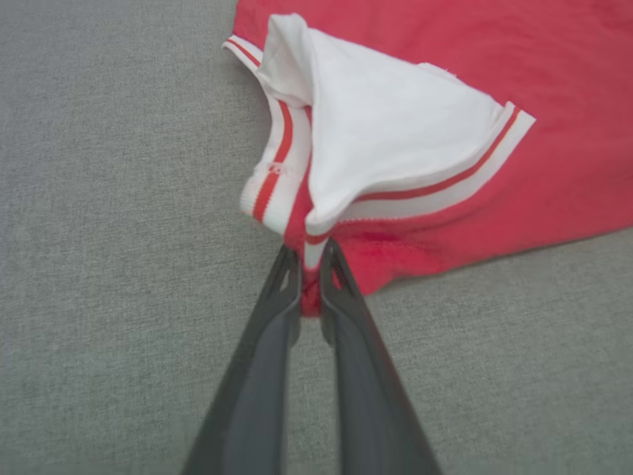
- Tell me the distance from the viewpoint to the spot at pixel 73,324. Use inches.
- Around 5.3 inches.
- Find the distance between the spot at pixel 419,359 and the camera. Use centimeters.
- Around 14.3 centimeters.
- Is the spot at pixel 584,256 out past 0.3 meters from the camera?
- No.
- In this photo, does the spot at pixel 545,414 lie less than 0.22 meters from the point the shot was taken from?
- Yes.
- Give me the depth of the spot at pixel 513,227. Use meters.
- Around 0.163 meters.
